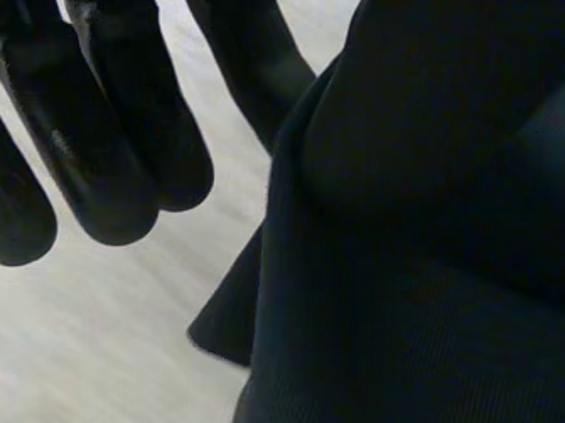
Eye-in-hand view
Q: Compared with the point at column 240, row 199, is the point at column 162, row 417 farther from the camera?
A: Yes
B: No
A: B
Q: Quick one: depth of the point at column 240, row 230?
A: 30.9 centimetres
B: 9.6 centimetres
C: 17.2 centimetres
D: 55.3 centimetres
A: D
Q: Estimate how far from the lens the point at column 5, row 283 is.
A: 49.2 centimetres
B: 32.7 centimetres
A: A
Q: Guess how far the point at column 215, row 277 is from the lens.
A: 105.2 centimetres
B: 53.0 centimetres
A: B
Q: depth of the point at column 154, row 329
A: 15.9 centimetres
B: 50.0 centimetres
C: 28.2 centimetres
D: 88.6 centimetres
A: B
